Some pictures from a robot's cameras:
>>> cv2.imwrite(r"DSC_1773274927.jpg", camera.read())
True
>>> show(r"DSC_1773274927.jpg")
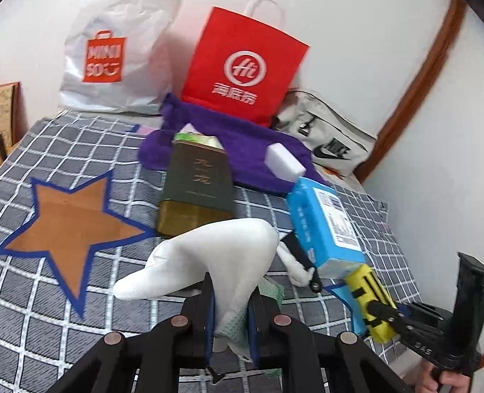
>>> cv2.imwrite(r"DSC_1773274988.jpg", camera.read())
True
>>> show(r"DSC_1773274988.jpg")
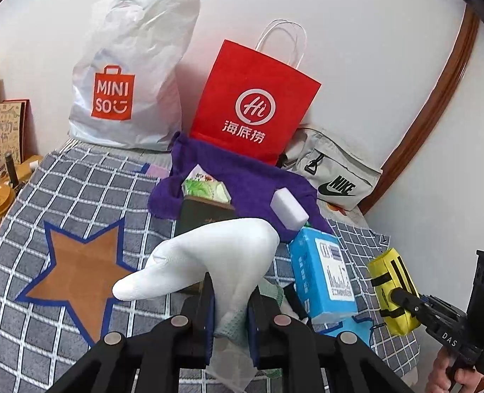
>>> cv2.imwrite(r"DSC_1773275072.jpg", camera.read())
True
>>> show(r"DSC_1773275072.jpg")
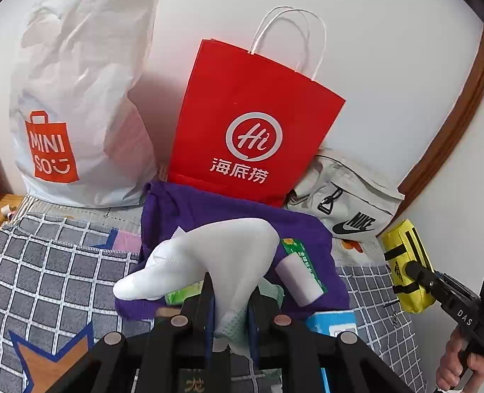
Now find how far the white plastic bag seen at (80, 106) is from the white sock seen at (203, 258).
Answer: My estimate is 20.2 centimeters.
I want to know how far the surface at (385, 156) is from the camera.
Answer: Maybe 53.3 centimeters.
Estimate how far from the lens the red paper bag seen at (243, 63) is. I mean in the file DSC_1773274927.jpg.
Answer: Estimated at 40.6 centimeters.
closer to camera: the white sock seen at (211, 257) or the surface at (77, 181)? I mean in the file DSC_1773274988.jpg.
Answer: Should be the white sock seen at (211, 257).
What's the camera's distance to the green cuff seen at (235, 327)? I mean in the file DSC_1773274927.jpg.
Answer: It's about 9.1 centimeters away.
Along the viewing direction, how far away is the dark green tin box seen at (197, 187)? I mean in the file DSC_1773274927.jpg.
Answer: About 22.2 centimeters.
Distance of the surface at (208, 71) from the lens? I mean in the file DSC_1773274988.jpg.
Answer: 46.6 centimeters.
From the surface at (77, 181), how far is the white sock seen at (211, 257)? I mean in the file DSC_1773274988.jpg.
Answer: Around 32.4 centimeters, point to point.
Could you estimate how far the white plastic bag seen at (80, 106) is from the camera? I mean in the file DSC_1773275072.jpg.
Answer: Its depth is about 16.4 centimeters.
